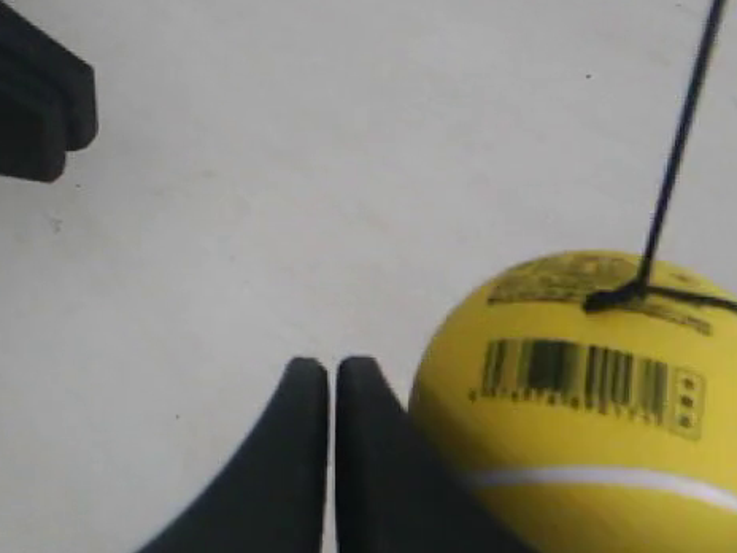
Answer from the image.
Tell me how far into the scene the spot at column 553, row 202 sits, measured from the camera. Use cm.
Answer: The spot at column 553, row 202 sits about 31.9 centimeters away.
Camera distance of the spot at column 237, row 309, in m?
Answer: Estimated at 0.281 meters.
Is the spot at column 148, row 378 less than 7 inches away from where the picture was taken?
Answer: No
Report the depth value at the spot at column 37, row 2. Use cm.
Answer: Estimated at 43.6 centimeters.
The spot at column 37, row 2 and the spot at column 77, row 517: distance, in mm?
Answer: Around 324 millimeters, point to point.
